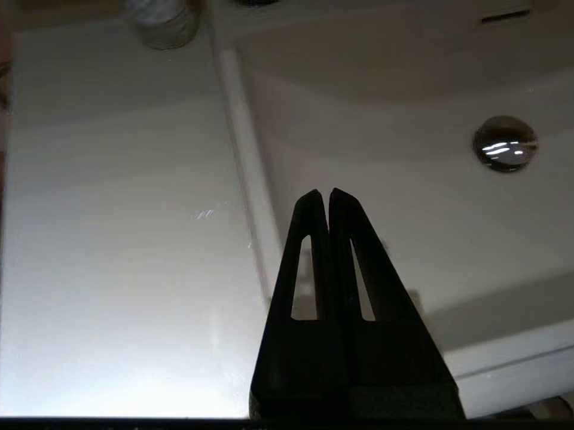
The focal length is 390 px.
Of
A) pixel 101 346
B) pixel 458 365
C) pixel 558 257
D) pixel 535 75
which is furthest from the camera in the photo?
pixel 535 75

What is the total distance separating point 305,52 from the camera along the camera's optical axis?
40.2 centimetres

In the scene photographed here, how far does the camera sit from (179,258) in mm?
332

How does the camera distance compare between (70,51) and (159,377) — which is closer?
(159,377)

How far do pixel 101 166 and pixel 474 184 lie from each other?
15.61 inches

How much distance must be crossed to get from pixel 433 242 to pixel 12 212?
404 millimetres

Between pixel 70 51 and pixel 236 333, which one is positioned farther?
pixel 70 51

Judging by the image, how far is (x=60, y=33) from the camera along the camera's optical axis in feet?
1.435

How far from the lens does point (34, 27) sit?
0.434 m

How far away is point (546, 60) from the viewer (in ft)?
1.543

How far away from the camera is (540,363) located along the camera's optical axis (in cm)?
28.5

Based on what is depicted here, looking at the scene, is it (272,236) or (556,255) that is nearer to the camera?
(272,236)

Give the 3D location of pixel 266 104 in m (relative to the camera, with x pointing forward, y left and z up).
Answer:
(0.390, 0.021, 0.112)

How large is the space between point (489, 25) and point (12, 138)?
1.695ft

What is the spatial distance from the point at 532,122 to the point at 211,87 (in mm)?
385

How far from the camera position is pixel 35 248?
1.089ft

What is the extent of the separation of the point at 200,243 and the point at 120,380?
12.3 cm

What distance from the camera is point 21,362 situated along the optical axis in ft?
0.972

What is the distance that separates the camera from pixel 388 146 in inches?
17.73

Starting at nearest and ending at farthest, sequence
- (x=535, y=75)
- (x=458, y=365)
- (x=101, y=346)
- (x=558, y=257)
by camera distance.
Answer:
(x=458, y=365)
(x=101, y=346)
(x=558, y=257)
(x=535, y=75)

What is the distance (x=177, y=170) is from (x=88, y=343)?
167 mm

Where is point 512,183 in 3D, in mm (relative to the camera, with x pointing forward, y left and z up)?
(435, -257, 36)

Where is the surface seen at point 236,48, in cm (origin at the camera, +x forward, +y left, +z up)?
(36.8, 4.8, 15.9)
